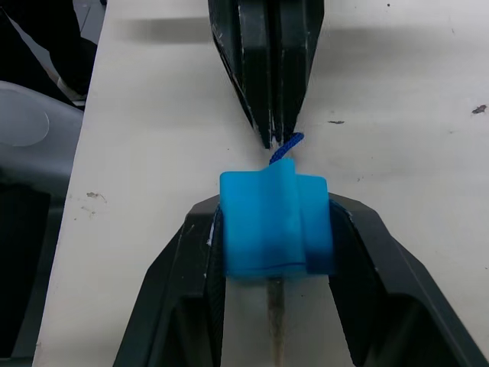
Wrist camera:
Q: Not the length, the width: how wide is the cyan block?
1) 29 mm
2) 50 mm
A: 1) 29 mm
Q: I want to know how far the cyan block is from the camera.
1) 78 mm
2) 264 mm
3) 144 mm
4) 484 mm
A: 1) 78 mm
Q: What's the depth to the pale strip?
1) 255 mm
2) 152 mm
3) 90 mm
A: 3) 90 mm
